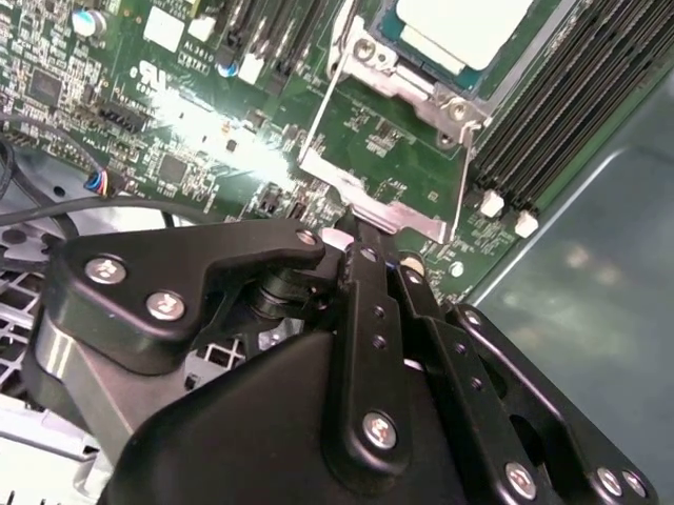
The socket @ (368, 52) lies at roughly 16.4 centimeters from the camera.
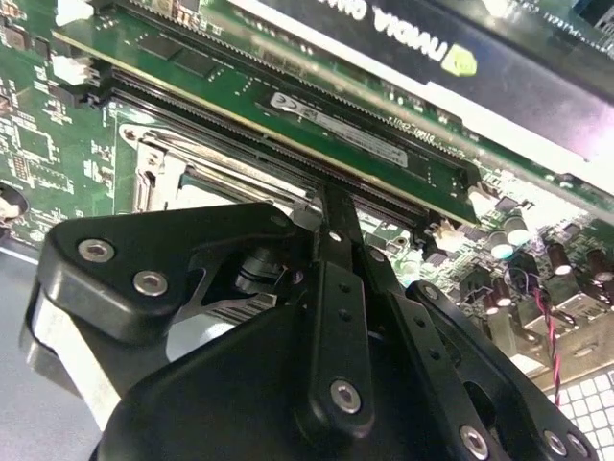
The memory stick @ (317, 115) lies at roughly 12.3 centimeters from the camera.
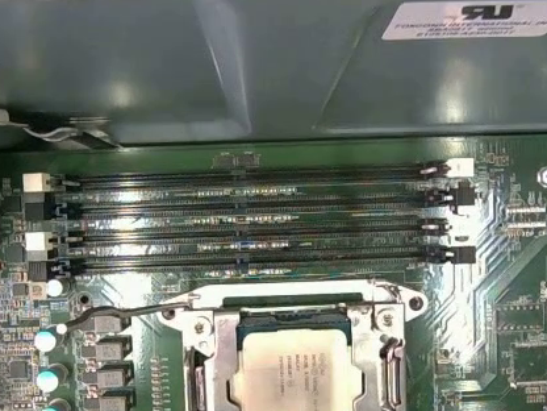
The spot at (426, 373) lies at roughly 20.0 centimeters from the camera.
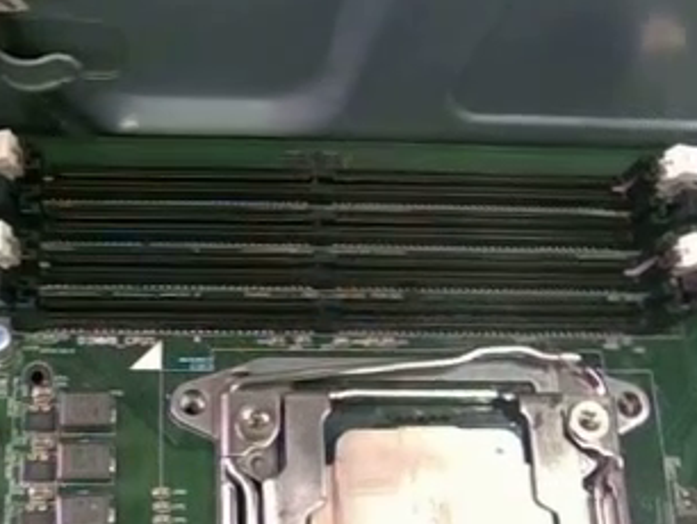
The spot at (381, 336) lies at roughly 20.0 centimeters from the camera.
